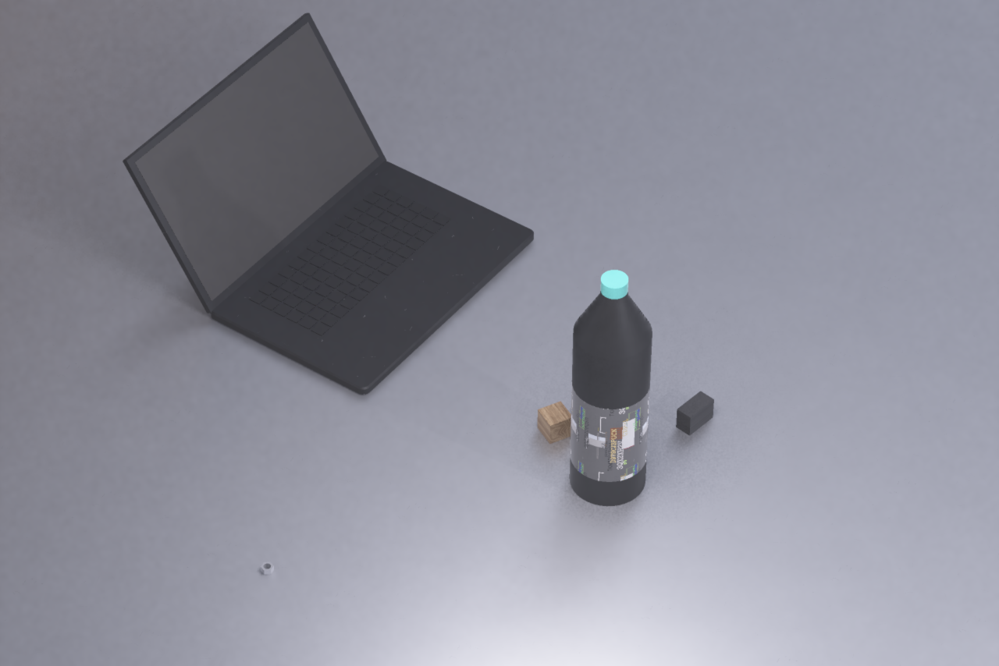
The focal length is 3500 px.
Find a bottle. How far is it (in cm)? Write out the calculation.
Location: (610, 396)
Opposite edges: (571, 386), (649, 389)
Apparent size = √((649 − 571)² + (389 − 386)²) = 78 px
True size ≈ 8.7 cm
Distance from the camera = focal length × true size / apparent size = 3500 × 8.7 / 78 = 390.4 cm
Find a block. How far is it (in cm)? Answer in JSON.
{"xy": [554, 422], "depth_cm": 406.3}
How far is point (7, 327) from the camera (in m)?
4.22
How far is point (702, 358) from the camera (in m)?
4.19
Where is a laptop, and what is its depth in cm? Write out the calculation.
Location: (313, 218)
Opposite edges: (205, 94), (429, 335)
Apparent size = √((429 − 205)² + (335 − 94)²) = 329 px
True size ≈ 40.2 cm
Distance from the camera = focal length × true size / apparent size = 3500 × 40.2 / 329 = 427.7 cm
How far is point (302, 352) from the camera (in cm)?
417.5
